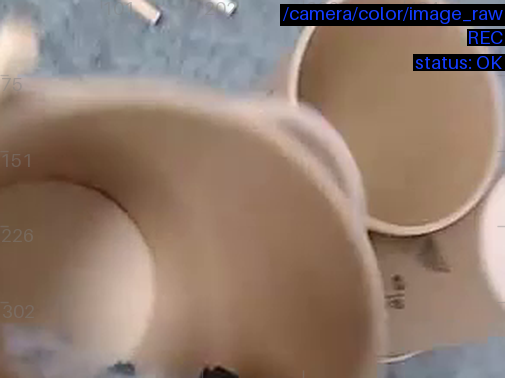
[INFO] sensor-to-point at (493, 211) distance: 26 centimeters
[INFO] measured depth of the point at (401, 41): 28 centimeters
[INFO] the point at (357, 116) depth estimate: 30 centimeters
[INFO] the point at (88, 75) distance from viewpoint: 29 centimeters
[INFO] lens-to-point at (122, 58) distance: 30 centimeters
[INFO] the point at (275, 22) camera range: 33 centimeters
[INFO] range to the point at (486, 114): 26 centimeters
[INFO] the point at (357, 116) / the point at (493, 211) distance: 7 centimeters
